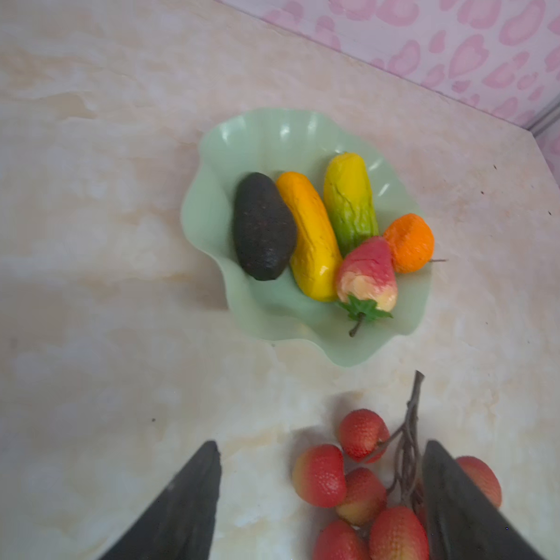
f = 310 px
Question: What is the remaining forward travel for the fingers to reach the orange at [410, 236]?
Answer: 20.2 cm

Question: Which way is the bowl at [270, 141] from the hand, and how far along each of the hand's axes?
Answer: left 4.3 cm, up 6.4 cm, forward 25.2 cm

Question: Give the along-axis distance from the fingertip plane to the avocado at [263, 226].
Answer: 17.6 cm

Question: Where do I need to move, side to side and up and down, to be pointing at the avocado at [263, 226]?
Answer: left 4.2 cm, up 1.2 cm

